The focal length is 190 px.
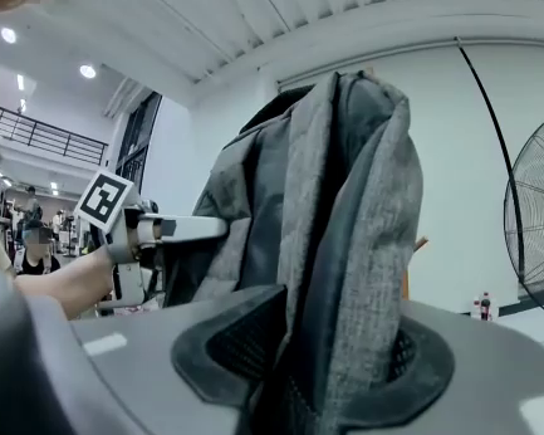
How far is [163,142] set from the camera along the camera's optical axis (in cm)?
261.3

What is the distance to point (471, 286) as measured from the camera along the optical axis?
73.0 cm

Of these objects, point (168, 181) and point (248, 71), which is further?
point (168, 181)

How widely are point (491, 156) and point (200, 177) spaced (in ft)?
8.040

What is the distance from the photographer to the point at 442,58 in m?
0.780

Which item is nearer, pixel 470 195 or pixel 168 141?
pixel 470 195

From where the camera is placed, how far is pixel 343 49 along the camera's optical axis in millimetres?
1164

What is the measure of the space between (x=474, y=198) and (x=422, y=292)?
2.235 ft

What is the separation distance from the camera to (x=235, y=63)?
1.673 meters

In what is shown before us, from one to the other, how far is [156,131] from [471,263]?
13.758 feet

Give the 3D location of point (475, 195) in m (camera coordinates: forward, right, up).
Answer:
(0.732, 1.213, 0.101)

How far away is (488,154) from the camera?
0.667 m

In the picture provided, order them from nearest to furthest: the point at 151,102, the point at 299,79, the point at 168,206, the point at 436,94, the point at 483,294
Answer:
the point at 483,294, the point at 436,94, the point at 299,79, the point at 168,206, the point at 151,102

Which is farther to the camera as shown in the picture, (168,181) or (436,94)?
(168,181)

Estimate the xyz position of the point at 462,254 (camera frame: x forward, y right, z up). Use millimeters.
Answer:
(776, 1113, -264)

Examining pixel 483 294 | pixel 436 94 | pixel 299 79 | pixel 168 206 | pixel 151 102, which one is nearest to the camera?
pixel 483 294

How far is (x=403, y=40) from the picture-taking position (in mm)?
900

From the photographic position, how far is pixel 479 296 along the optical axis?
2.272 feet

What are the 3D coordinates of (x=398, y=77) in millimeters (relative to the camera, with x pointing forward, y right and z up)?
(1008, 934, 1087)

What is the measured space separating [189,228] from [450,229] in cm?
130.4

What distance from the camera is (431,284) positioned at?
2.888ft

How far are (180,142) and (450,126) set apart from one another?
2801mm

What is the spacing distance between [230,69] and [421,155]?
79.96 inches
